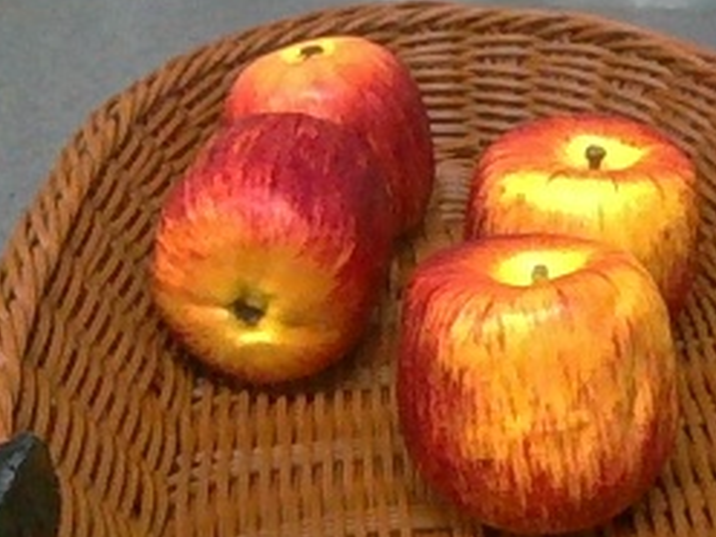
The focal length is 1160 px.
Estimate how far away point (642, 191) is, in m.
0.316
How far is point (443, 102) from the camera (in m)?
0.445
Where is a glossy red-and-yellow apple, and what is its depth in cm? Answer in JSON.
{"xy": [350, 79], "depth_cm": 36.3}
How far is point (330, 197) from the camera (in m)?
0.309
